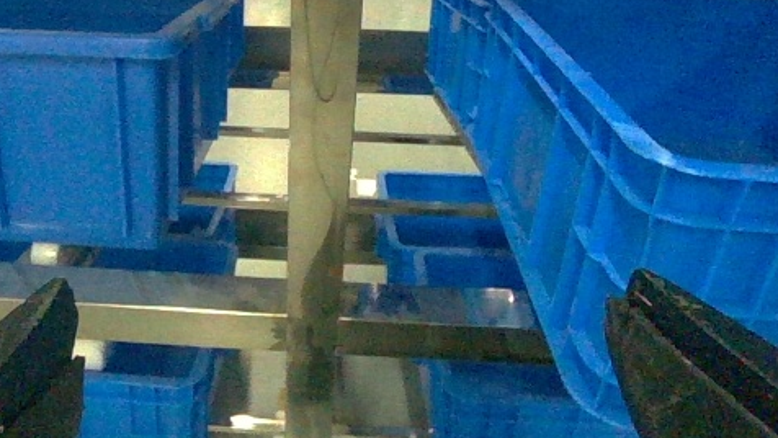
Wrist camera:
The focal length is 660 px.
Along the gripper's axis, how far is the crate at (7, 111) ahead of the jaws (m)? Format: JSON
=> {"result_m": 0.351}
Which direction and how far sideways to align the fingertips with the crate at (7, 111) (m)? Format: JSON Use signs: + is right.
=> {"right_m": -0.214}
